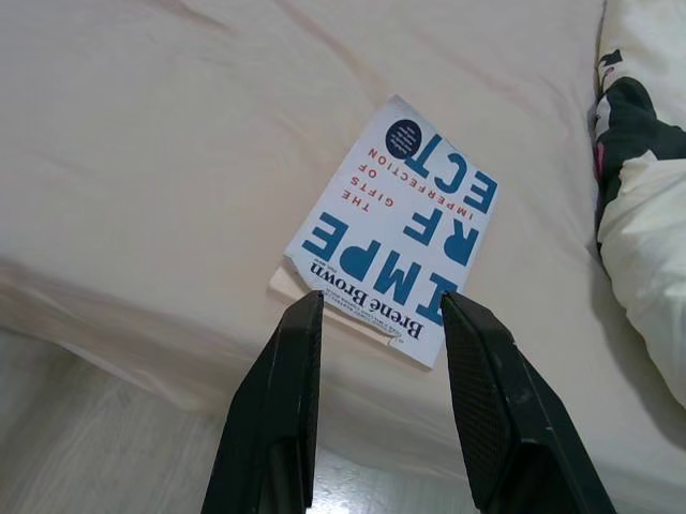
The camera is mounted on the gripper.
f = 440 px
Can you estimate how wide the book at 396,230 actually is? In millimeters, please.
139 mm.
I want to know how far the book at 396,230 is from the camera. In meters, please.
0.367 m.
